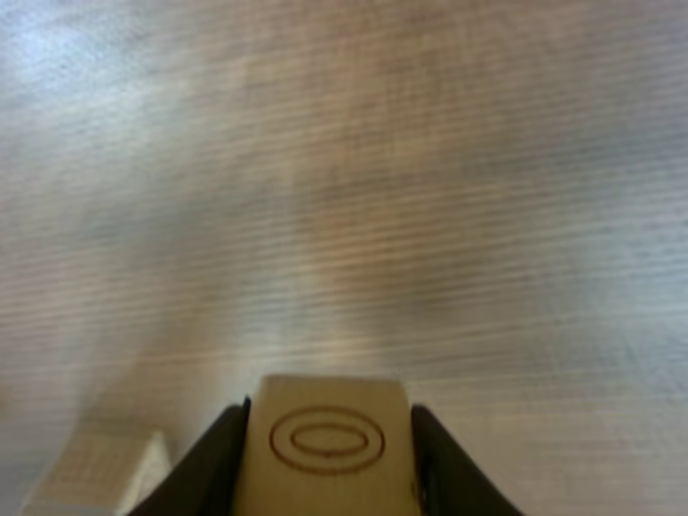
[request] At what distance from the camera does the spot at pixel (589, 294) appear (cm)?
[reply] Estimated at 11.5 cm.
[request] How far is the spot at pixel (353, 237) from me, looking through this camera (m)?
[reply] I'd estimate 0.111 m.
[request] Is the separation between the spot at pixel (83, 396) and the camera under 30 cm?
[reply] Yes.
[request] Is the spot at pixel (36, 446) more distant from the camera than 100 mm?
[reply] Yes.
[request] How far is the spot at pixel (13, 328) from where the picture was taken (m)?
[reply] Depth: 0.135 m.
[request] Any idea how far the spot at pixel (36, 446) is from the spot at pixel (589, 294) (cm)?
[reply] I'd say 19.0 cm.
